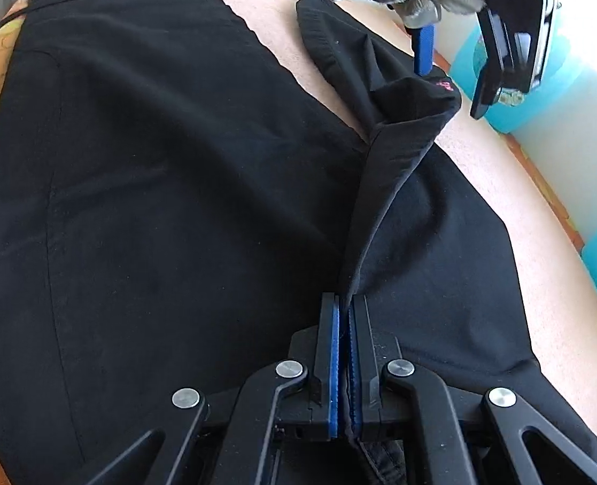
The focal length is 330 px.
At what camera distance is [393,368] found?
0.251ft

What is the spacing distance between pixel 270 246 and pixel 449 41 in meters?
0.538

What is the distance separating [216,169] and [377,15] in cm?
47.2

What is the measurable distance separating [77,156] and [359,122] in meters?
0.189

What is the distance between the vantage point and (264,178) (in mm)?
161

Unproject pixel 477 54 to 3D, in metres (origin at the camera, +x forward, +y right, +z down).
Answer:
(0.355, 0.246, -0.265)

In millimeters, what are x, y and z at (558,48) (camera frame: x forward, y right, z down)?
(264, 326, -248)

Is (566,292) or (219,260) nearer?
(219,260)

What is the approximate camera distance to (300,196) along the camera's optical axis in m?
0.167

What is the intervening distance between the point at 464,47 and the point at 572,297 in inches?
14.80

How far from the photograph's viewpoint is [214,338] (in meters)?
0.120

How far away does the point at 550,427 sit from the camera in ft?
0.152

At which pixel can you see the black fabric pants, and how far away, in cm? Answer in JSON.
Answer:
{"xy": [175, 203], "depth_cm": 14.0}

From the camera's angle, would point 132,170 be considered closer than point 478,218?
Yes

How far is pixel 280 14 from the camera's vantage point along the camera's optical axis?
0.302 metres

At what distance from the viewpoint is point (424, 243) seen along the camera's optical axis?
18.3cm

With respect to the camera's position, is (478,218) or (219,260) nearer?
(219,260)

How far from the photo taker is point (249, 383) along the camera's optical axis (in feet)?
0.244
